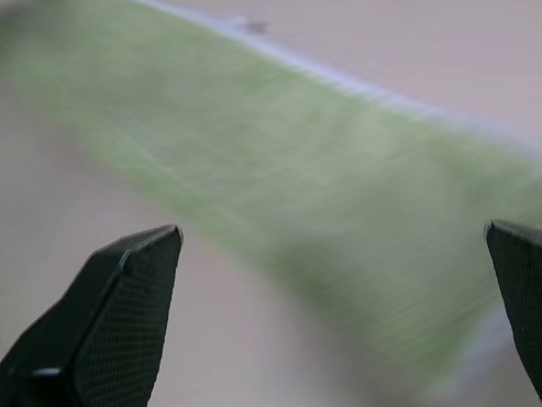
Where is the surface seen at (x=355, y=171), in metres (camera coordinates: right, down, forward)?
(0.037, -0.014, 0.186)

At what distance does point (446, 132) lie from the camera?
18.4 cm

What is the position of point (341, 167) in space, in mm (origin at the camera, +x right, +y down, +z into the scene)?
(31, -16, 190)

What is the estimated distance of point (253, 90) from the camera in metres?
0.24

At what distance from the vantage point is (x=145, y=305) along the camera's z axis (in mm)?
79

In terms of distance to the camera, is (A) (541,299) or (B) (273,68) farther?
(B) (273,68)

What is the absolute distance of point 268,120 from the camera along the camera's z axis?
220 millimetres

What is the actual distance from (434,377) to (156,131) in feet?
0.60

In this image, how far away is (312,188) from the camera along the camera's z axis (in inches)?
7.41

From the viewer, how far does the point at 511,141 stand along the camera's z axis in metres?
0.17

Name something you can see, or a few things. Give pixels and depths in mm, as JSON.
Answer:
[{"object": "towel", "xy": [311, 166], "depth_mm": 195}]

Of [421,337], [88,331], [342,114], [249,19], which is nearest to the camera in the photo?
[88,331]

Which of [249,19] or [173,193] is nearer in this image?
[173,193]

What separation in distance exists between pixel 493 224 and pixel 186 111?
18.5cm

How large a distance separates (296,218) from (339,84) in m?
0.08

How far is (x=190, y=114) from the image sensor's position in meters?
0.24

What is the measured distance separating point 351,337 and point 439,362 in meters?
0.03

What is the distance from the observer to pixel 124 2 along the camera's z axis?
35.2 cm
